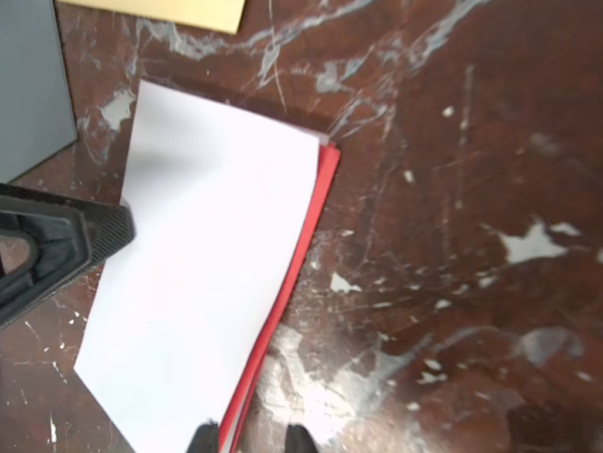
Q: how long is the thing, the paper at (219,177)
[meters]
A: About 0.140 m
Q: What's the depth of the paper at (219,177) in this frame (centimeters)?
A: About 14.3 cm
